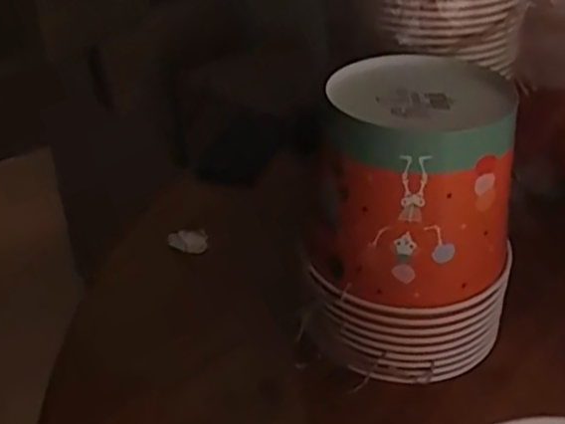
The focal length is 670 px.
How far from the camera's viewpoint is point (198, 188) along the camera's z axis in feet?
2.645

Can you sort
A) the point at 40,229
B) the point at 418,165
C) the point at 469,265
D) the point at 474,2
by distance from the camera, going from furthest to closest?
the point at 40,229 → the point at 474,2 → the point at 469,265 → the point at 418,165

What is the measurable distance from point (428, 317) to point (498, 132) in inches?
5.55

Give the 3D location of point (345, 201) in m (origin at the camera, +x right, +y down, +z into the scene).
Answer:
(0.043, -0.007, 0.457)

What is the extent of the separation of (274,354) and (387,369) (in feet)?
0.299

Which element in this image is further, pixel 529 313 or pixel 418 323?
pixel 529 313

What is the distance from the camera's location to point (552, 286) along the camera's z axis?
0.612 meters

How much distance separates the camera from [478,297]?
1.614 ft

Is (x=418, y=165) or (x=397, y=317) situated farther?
(x=397, y=317)

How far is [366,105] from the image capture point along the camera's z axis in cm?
47.2

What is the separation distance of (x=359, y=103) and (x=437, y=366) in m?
0.207

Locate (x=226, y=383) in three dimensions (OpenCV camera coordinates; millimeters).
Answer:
(-44, 135, 522)

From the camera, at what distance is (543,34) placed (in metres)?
0.581

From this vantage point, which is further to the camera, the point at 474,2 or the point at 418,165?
the point at 474,2

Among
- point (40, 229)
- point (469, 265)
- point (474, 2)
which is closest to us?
point (469, 265)

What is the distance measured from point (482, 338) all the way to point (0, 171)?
1.751 ft

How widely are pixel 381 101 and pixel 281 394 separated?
0.765 feet

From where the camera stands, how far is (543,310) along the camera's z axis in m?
0.589

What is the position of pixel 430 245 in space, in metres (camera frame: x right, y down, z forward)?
(0.100, 0.023, 0.453)

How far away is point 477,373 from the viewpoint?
0.522m

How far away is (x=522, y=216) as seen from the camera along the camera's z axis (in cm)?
65.0

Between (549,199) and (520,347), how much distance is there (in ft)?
0.636

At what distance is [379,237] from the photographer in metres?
0.454
